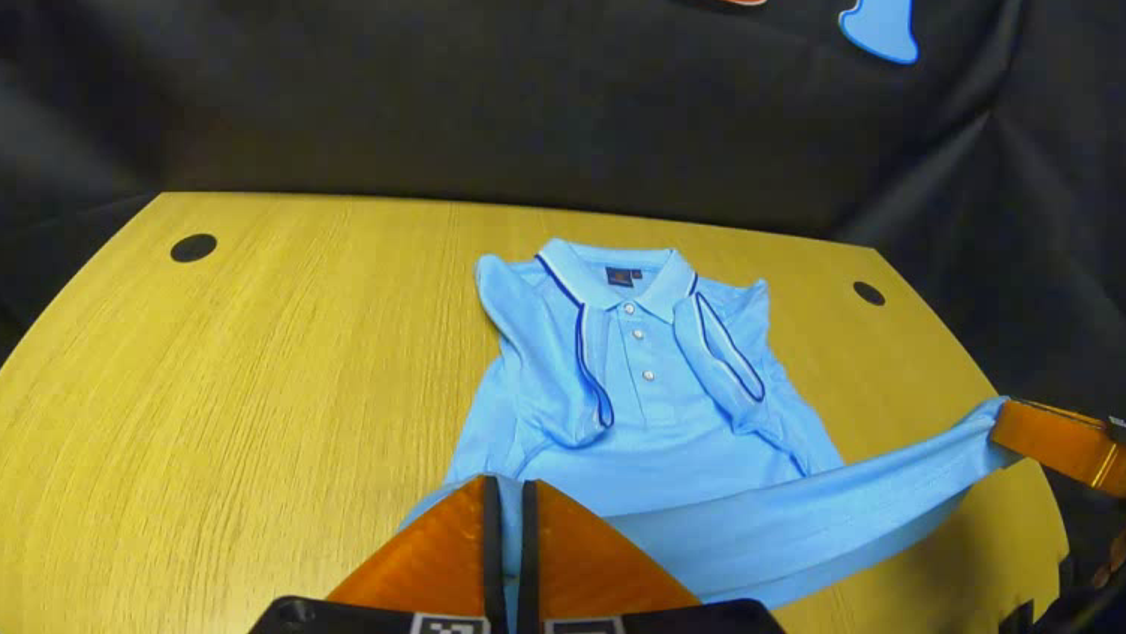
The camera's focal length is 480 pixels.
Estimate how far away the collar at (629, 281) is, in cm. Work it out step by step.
True span ≈ 14.1 cm
Edge pixels: (551, 274), (696, 287)
Span in pixels = sqrt((696 - 551)^2 + (287 - 274)^2) = 146 px
Depth = focal length * true span / span in pixels = 480 * 14.1 / 146 = 46.4 cm
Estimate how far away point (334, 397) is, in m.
0.305
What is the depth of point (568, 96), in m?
0.453
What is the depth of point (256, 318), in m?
0.355
